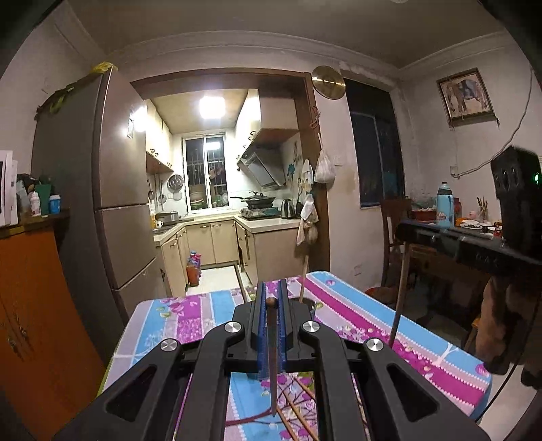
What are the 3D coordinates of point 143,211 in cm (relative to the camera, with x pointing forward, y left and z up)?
(107.7, 75.3, 11.4)

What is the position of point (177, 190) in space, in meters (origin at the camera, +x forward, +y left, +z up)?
(3.275, 1.582, 0.686)

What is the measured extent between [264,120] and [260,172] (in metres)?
1.031

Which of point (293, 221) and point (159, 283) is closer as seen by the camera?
point (159, 283)

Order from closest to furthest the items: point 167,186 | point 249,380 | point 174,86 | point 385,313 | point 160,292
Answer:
point 249,380 < point 385,313 < point 160,292 < point 174,86 < point 167,186

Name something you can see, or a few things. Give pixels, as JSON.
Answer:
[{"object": "dark holder", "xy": [309, 301]}]

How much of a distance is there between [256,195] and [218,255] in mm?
1192

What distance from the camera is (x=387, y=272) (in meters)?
1.855

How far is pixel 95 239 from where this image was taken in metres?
0.649

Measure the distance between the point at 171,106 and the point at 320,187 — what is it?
2072mm

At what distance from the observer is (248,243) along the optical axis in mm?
2045

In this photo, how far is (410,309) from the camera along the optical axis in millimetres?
1449

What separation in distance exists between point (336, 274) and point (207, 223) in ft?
6.942

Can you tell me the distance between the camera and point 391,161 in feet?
6.320

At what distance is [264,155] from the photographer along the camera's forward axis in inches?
91.81

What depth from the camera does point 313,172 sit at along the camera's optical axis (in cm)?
162.7

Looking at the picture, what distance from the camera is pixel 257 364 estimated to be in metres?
0.066
